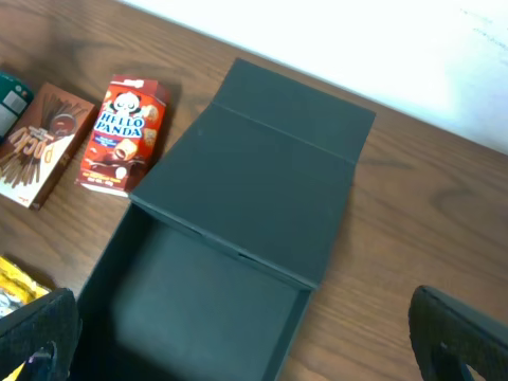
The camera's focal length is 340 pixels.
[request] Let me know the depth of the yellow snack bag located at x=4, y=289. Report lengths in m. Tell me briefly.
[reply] Maybe 0.374 meters.
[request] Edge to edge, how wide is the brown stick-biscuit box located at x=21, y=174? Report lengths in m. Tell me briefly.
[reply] Roughly 0.080 meters.
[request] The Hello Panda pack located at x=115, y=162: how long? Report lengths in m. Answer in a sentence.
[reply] It comes to about 0.144 meters.
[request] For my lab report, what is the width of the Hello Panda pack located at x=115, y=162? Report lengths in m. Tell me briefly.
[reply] Probably around 0.073 meters.
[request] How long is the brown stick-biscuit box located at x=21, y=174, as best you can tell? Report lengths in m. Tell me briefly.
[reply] 0.146 meters, roughly.
